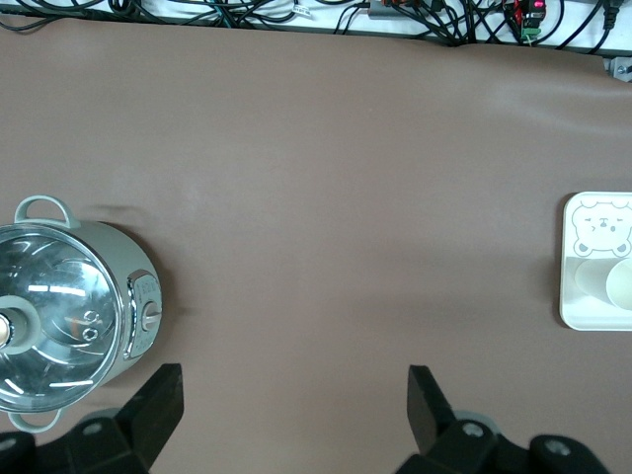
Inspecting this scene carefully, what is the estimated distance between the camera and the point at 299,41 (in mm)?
599

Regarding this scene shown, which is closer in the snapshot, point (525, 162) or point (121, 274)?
point (121, 274)

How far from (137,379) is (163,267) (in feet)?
0.620

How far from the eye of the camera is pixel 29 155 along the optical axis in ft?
1.980

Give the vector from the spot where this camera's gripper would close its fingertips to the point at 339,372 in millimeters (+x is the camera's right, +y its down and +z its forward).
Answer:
(43, 150, 452)

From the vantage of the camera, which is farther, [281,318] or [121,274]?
[281,318]

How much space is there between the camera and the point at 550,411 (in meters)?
0.619

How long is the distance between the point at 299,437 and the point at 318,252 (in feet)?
0.998

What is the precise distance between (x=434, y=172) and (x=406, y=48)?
19.9 centimetres

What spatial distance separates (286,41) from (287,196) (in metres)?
0.242

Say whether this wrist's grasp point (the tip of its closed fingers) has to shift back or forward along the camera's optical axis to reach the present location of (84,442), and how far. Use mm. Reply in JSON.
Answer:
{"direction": "back", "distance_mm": 66}

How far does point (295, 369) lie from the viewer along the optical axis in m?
0.616

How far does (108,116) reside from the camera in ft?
1.974

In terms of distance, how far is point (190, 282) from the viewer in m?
0.612

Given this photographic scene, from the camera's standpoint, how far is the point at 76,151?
1.980ft

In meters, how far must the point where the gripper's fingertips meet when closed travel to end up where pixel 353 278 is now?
0.452

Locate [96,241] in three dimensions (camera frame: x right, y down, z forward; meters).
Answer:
(-0.292, 0.000, 0.499)

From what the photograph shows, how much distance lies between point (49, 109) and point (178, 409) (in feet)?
2.126

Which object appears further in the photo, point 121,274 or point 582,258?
point 582,258

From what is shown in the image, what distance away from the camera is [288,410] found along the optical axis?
618 millimetres

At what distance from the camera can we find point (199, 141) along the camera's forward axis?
604mm

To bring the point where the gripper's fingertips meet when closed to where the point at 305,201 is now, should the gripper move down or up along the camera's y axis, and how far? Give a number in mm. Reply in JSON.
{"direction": "up", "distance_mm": 124}

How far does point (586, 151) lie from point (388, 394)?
502 mm

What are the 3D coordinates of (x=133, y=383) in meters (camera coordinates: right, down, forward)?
(-0.301, 0.231, 0.617)

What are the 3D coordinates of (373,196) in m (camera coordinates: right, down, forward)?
(0.086, -0.072, 0.607)
